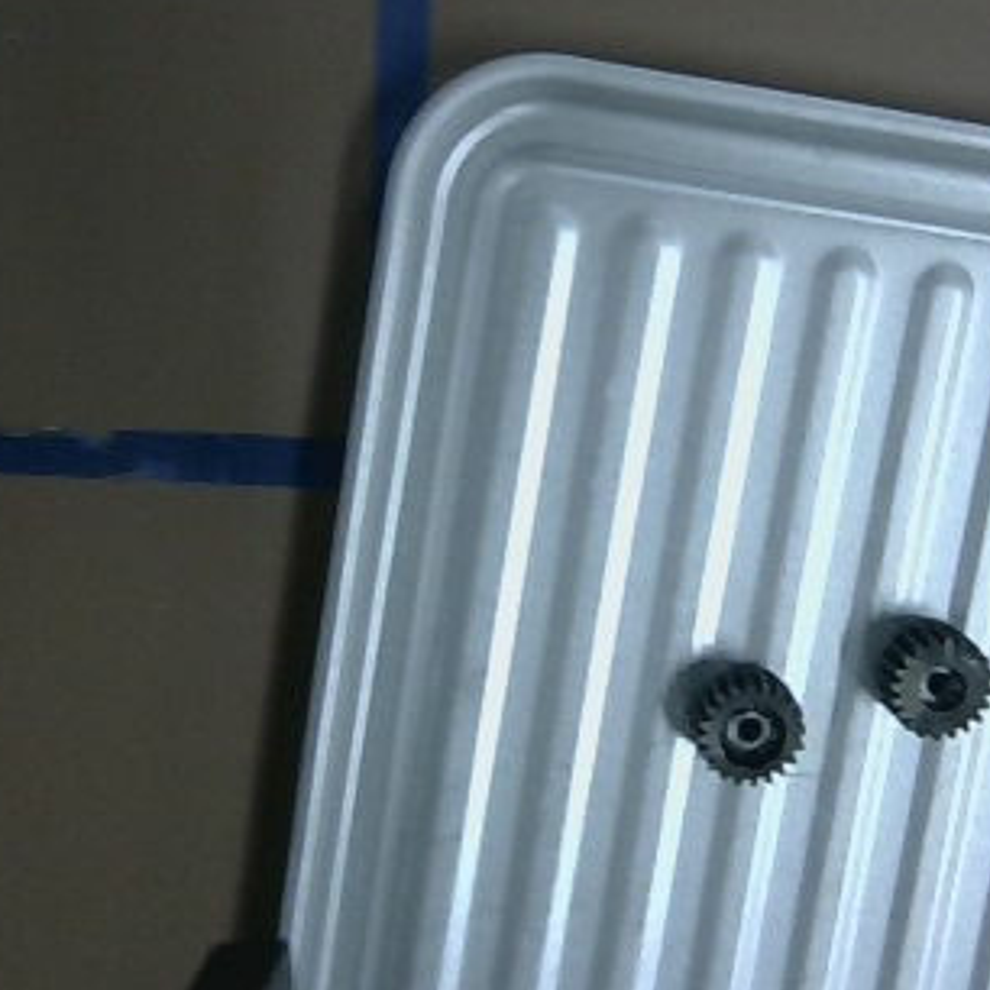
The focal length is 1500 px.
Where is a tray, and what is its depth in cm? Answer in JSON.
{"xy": [748, 376], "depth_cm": 29.4}
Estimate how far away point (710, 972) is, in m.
0.31
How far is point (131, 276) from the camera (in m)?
0.28
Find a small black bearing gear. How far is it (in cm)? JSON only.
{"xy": [930, 668], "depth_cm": 29.4}
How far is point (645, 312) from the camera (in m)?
0.29
